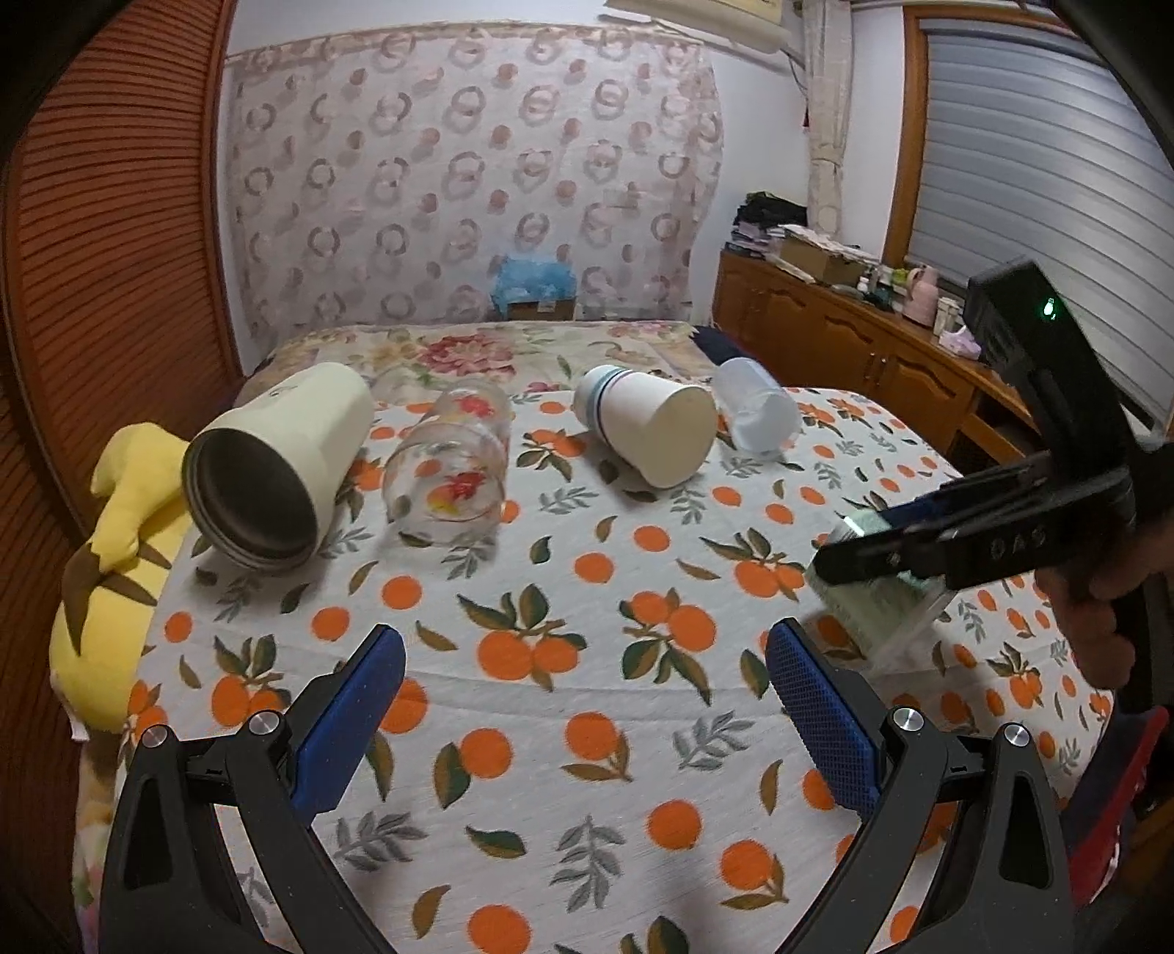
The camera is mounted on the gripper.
Q: How long is the white paper cup located at (662, 425) please?
A: ~9.9 centimetres
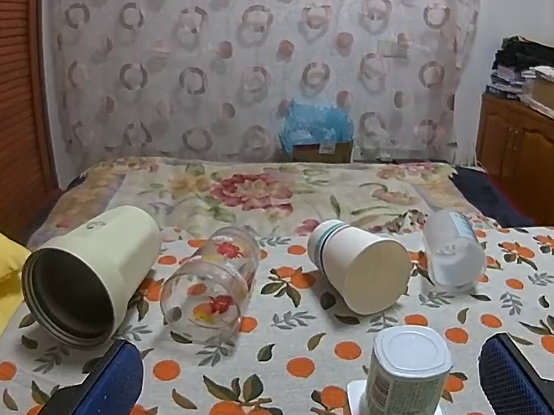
Q: How long is the paper cup located at (367, 268) please?
A: ~9.7 centimetres
